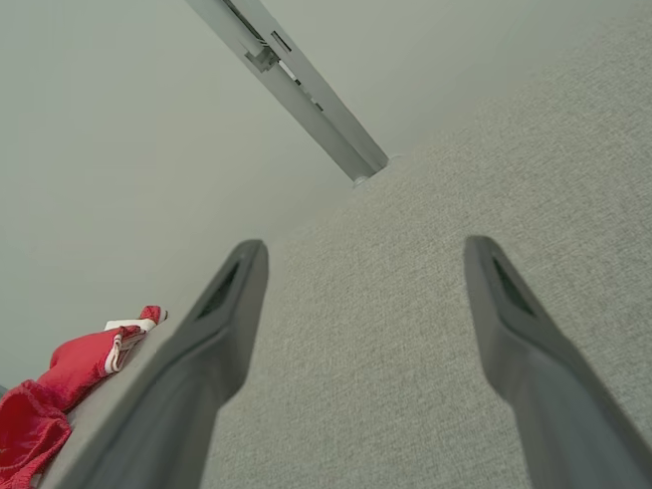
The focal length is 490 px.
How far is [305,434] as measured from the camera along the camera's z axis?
284 millimetres

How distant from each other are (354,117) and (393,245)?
1.471 ft

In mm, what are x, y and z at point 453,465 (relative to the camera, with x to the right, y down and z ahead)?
(55, 94, 212)

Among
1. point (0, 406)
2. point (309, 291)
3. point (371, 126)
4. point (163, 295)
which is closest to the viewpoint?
point (309, 291)

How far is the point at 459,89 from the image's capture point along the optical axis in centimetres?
71.1

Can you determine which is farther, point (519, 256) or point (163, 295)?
point (163, 295)

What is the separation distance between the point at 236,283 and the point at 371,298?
235 mm

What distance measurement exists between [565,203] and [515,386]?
0.689 ft

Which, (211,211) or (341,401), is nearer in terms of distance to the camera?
(341,401)

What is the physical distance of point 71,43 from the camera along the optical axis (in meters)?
0.716

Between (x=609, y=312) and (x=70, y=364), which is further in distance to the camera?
(x=70, y=364)

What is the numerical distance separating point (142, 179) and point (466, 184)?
0.656m

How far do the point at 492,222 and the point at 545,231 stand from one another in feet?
0.126

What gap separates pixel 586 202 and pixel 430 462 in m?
0.153

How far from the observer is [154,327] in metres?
0.677

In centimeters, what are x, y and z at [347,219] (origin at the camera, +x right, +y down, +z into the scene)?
(2.0, -2.2, 43.9)

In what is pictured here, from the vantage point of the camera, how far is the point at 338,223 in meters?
0.445

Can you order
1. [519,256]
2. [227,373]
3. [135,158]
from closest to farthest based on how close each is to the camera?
[227,373]
[519,256]
[135,158]

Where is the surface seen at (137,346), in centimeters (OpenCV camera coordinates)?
(-23.1, 12.5, 62.2)

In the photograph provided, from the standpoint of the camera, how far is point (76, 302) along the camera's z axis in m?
1.017

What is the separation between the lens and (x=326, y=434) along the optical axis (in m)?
0.273

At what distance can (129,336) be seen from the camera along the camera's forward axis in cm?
62.4

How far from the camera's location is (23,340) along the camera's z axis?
1090 mm
